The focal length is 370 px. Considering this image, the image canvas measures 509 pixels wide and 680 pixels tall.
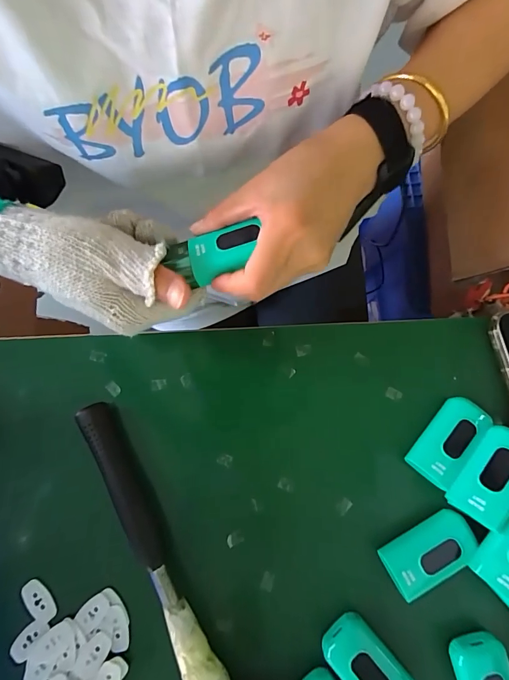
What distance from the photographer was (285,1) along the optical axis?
0.200 meters

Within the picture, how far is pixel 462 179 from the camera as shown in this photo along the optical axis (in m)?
0.422

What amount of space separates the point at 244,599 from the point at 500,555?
179mm

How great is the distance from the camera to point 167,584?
26.4cm

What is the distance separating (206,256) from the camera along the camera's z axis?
25.0cm

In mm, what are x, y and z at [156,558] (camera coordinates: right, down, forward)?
(-71, 159, 272)

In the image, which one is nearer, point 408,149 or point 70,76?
point 70,76

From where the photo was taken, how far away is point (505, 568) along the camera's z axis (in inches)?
9.54

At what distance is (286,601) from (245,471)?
0.320 ft

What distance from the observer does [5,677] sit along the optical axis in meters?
0.362

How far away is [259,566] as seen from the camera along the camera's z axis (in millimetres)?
282

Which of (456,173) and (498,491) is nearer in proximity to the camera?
(498,491)

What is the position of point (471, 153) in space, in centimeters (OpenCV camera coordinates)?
(24.0, -20.5, 41.3)

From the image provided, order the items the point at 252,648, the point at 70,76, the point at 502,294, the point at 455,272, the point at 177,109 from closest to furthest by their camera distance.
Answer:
the point at 70,76 → the point at 177,109 → the point at 252,648 → the point at 502,294 → the point at 455,272

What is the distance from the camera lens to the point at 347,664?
250 millimetres

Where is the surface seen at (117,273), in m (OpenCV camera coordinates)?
(-0.086, -0.042, 0.235)

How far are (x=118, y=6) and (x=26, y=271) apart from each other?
154mm

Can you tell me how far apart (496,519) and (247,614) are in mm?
185

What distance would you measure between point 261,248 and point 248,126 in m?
0.102

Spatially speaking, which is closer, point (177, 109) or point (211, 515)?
point (177, 109)

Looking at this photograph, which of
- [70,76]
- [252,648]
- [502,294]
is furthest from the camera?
[502,294]

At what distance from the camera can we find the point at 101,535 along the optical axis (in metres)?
0.483
